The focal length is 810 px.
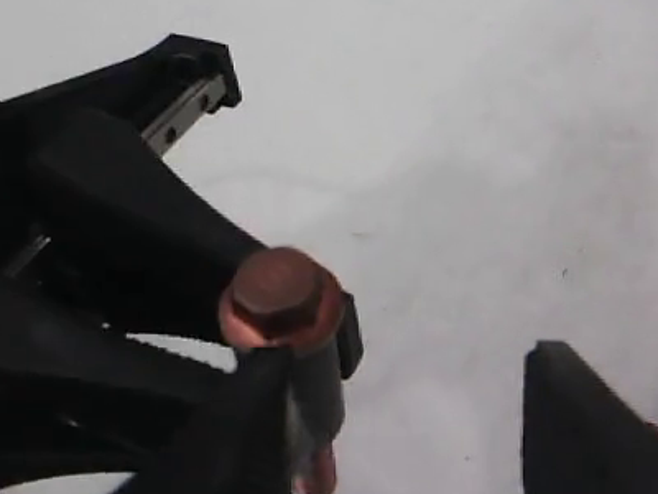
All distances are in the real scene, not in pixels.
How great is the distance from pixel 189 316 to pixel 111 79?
4.9 centimetres

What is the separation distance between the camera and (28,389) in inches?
5.18

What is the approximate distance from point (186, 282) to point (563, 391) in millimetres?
69

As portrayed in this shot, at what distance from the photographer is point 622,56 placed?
33.8 centimetres

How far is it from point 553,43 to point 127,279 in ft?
0.868

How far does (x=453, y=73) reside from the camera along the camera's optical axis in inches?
14.58

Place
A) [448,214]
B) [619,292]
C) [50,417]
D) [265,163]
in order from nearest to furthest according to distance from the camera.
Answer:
[50,417] < [619,292] < [448,214] < [265,163]

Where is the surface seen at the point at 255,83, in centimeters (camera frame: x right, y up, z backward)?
(-3.8, 8.4, -41.6)

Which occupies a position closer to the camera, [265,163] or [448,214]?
[448,214]

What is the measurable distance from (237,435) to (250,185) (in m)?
0.308

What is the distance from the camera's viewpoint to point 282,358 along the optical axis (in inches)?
4.36

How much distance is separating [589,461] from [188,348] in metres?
0.301

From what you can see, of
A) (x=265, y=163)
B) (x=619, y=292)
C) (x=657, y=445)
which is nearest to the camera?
(x=657, y=445)

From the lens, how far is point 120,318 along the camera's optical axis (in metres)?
0.161

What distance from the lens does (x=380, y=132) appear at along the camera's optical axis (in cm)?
37.5

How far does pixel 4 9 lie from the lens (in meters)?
0.517

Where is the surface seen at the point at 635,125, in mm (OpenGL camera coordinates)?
(128, 50, -325)

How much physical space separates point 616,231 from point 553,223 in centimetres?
2.5

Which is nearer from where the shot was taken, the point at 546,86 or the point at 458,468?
the point at 458,468

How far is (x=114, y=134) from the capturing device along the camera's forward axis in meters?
0.147

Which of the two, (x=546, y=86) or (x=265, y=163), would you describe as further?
(x=265, y=163)

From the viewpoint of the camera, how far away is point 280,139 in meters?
0.396

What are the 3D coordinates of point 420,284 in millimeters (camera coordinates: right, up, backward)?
(38, -16, -341)
